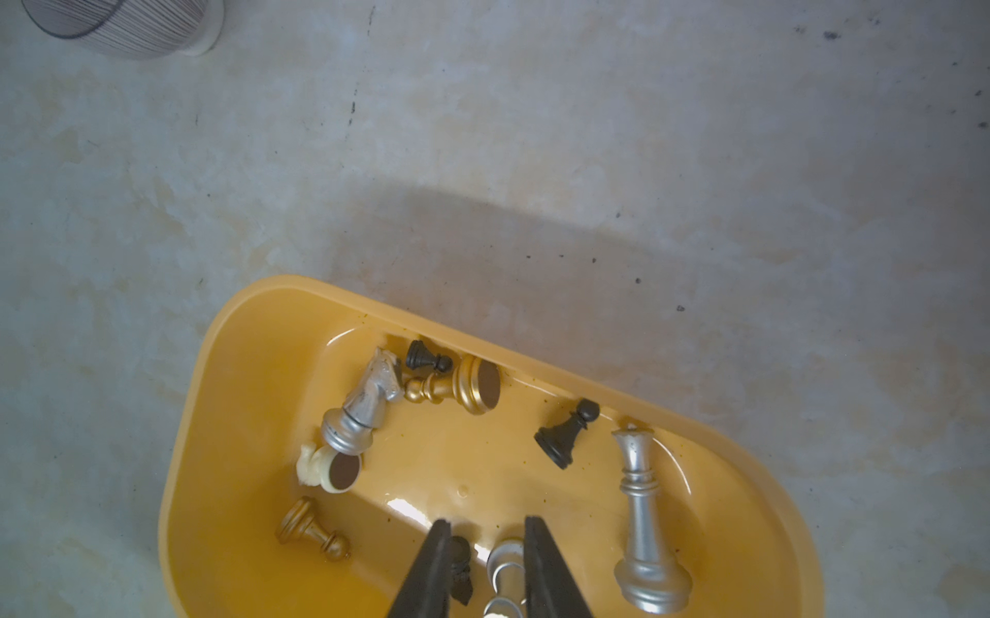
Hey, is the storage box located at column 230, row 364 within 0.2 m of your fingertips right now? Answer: yes
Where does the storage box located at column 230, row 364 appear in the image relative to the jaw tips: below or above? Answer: above
